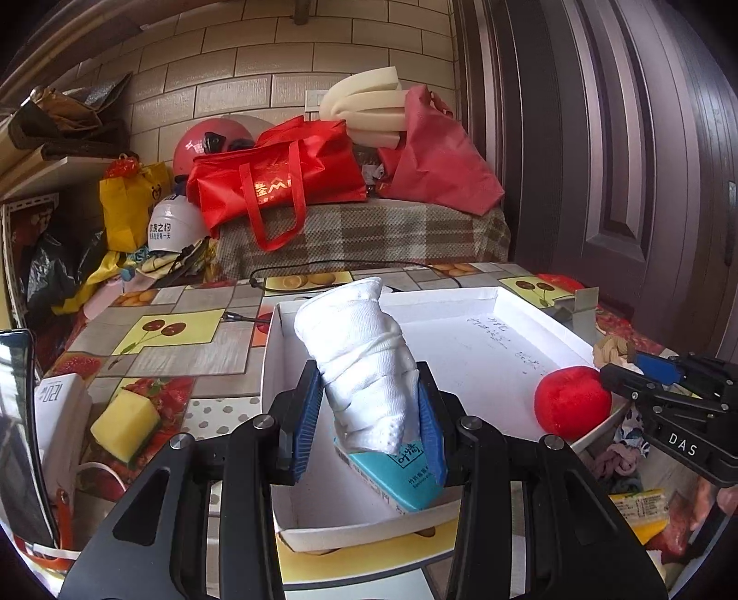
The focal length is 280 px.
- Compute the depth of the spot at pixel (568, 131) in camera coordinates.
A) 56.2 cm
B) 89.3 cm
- A) 56.2 cm
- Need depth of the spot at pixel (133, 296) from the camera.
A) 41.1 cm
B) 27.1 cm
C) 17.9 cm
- A) 41.1 cm
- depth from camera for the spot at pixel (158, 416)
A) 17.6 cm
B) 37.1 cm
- A) 17.6 cm
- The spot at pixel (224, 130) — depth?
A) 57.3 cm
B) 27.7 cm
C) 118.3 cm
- A) 57.3 cm
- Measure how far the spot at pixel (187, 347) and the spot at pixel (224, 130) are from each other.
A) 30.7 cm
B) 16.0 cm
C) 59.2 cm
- C) 59.2 cm
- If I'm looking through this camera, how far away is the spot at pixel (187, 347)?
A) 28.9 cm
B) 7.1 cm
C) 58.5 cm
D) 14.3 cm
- A) 28.9 cm
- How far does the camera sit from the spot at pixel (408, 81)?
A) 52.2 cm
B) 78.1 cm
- B) 78.1 cm
